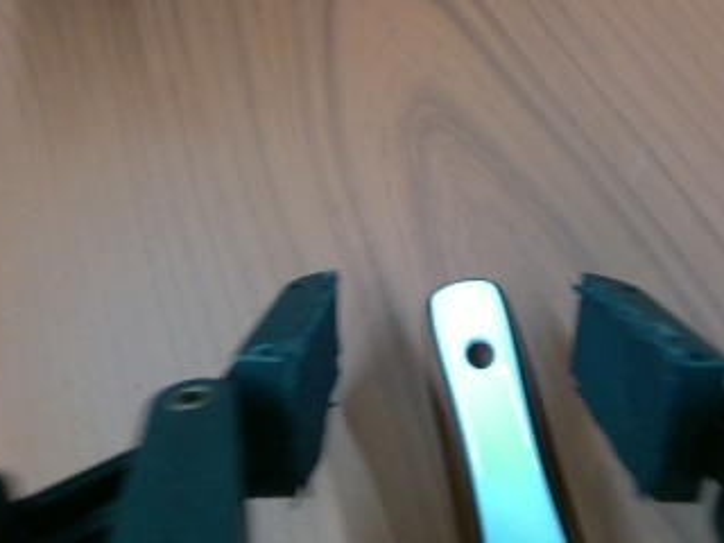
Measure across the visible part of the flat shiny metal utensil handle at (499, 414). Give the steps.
Actual span ≈ 1.5 cm
Edge pixels: (457, 426), (529, 407)
Span in pixels = √((529 − 457)² + (426 − 407)²) = 74 px
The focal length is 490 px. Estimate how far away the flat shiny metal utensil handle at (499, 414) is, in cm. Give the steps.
Distance from the camera = focal length × actual span / span in pixels = 490 × 1.5 / 74 = 9.9 cm
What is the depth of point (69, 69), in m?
0.16
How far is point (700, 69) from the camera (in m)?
0.14
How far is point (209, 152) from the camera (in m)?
0.14
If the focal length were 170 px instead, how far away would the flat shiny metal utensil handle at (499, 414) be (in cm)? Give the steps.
Distance from the camera = focal length × actual span / span in pixels = 170 × 1.5 / 74 = 3.4 cm
